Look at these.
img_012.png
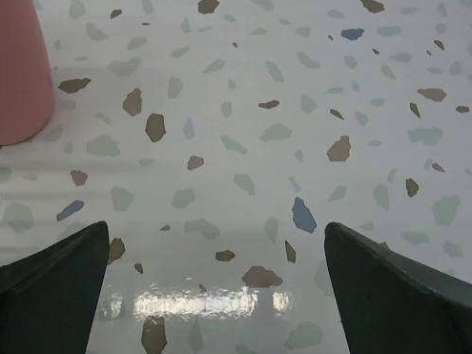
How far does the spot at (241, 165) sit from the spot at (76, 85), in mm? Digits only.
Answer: 117
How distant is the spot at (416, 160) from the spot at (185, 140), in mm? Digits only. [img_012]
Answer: 148
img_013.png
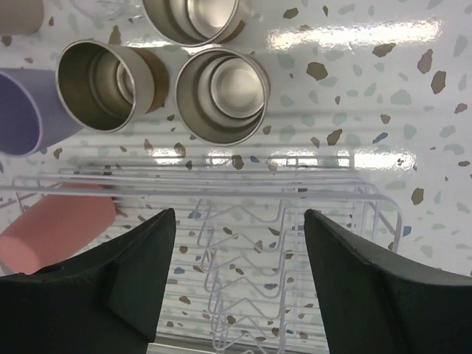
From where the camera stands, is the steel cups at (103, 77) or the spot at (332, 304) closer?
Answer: spot at (332, 304)
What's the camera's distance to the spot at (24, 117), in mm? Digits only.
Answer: 303
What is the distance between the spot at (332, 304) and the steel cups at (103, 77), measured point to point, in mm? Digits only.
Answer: 307
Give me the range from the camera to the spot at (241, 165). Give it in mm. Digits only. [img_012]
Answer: 226
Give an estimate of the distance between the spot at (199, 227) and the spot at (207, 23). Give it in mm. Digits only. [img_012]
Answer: 154
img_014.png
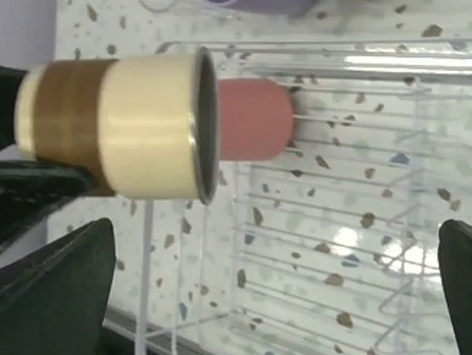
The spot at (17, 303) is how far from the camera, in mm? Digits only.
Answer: 99
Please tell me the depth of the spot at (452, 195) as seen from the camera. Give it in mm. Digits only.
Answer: 445
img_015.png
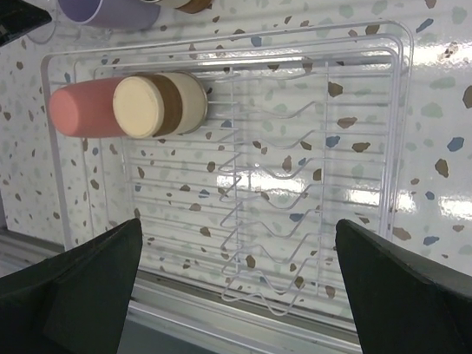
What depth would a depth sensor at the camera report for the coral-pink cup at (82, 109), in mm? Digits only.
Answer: 376
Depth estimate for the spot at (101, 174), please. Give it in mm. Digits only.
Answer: 566
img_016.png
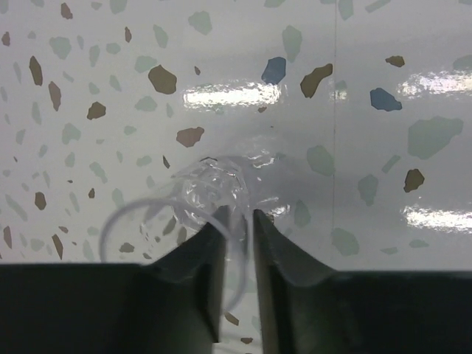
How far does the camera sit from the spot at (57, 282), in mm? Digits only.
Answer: 33
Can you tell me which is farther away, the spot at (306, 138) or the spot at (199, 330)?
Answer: spot at (306, 138)
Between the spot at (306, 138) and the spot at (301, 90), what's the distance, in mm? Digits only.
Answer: 25
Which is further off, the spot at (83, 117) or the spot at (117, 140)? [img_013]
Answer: spot at (117, 140)
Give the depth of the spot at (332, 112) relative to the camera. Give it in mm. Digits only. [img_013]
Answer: 299
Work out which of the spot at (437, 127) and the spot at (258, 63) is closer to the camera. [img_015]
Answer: spot at (437, 127)
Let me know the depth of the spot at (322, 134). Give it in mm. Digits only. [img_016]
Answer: 154
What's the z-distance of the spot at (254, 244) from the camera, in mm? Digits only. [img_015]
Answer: 458
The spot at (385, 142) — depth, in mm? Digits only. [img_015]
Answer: 359
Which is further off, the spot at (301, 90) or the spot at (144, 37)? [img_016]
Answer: spot at (144, 37)
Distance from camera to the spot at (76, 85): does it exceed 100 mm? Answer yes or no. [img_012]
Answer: Yes.
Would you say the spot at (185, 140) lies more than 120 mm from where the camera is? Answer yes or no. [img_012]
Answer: Yes.
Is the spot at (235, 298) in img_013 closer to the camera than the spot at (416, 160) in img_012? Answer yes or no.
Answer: No.
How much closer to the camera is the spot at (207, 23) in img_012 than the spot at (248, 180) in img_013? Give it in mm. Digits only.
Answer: 75
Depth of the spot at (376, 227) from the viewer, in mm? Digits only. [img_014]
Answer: 492
